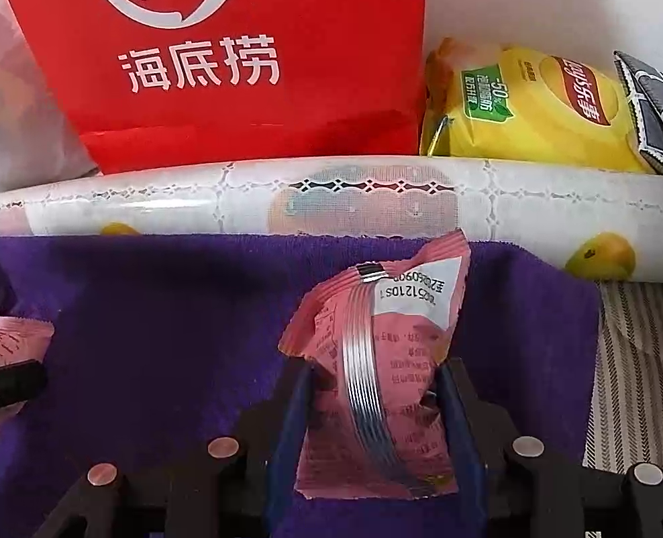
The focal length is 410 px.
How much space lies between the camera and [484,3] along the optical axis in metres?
0.23

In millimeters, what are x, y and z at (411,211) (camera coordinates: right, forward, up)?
(34, 172, 24)

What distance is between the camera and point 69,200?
0.663 ft

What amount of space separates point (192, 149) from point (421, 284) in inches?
6.64

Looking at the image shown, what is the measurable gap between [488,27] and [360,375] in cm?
26.6

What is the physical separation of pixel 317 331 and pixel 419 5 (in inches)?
5.14

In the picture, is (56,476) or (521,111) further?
(521,111)

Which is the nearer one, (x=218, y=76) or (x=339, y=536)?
(x=339, y=536)

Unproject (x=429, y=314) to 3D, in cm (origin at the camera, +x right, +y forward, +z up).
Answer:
(2.9, 11.9, -1.4)

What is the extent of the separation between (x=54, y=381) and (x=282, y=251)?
15.1cm

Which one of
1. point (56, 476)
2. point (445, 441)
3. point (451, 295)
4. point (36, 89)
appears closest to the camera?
point (445, 441)

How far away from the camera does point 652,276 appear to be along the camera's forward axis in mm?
169

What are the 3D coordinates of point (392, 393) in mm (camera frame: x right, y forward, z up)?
(16, 104, -33)

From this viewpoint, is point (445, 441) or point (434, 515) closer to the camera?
point (445, 441)

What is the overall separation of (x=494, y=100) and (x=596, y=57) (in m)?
0.13

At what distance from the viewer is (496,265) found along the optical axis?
163 millimetres

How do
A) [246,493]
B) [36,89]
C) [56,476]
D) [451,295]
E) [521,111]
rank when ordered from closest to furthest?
[246,493]
[451,295]
[56,476]
[521,111]
[36,89]

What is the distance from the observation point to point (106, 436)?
16.8cm

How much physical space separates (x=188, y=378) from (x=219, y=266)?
0.05 m

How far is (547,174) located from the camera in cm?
17.2

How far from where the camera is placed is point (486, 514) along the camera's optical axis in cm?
5.9

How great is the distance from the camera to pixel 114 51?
0.18m

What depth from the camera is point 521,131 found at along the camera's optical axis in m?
0.20
